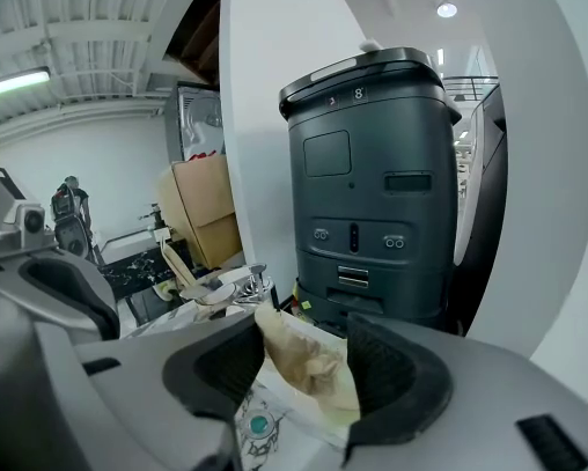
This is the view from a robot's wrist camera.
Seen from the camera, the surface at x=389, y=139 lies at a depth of 36.0 centimetres.
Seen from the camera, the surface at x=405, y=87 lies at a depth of 29.3 centimetres.
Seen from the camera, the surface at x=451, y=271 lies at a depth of 42.1 centimetres.
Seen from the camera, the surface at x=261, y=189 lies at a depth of 71.9 centimetres.
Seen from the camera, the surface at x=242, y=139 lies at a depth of 61.6 centimetres.
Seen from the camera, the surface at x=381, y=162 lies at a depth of 39.0 centimetres.
